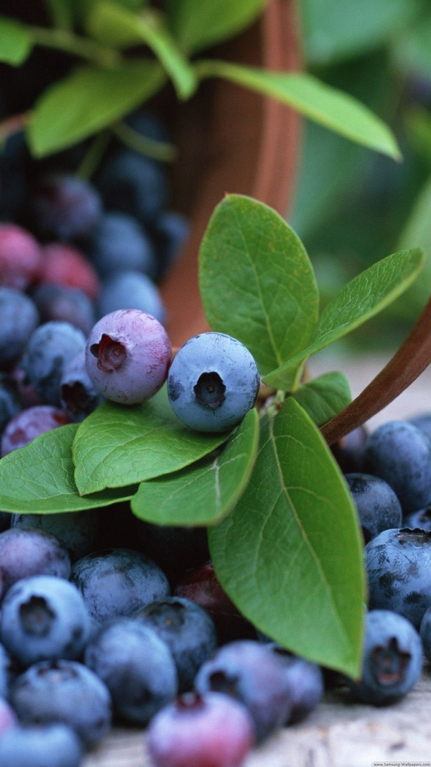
Report the depth value at the green leaf at (x=296, y=547). -> 0.179 m
Report the depth value at the blueberry at (x=212, y=382). -> 0.193 m
Report the depth value at the ripe blue berry at (x=133, y=669). -> 0.171 m
Report the depth value at pixel (x=236, y=526). -> 0.188 m
Report the depth value at pixel (x=265, y=345). -> 0.214 m
